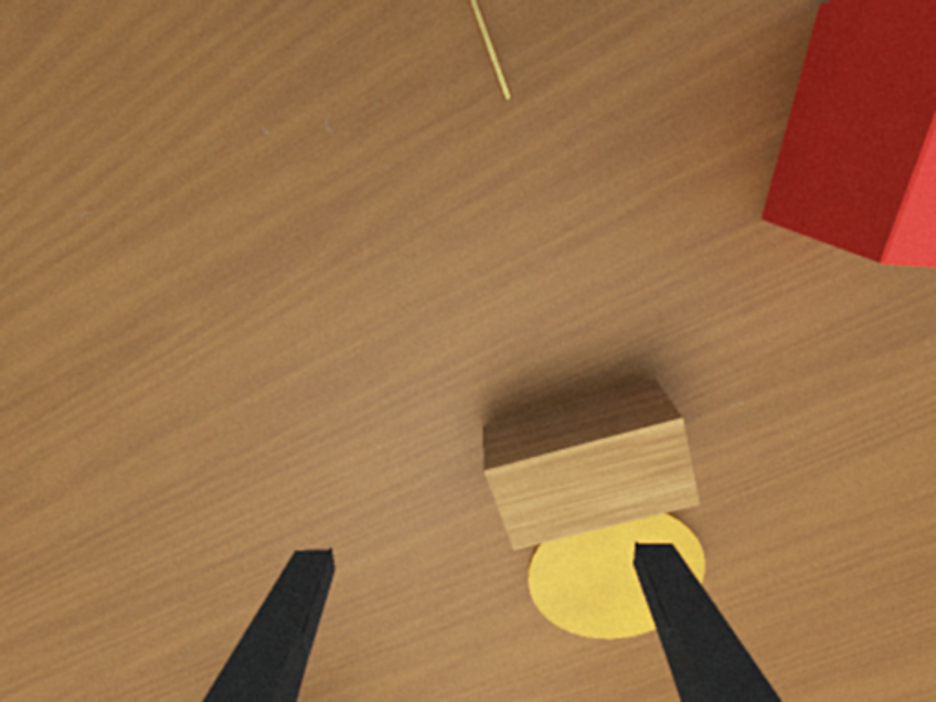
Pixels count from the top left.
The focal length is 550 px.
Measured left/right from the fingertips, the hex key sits 0.4 centimeters right.
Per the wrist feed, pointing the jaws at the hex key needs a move up.
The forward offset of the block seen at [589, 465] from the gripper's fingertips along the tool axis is 9.7 centimeters.
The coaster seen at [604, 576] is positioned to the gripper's right.
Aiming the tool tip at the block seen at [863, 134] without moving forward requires 11.4 centimeters right and 8.1 centimeters up.
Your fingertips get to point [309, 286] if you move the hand 7.0 centimeters left, 2.1 centimeters up and 13.2 centimeters forward.
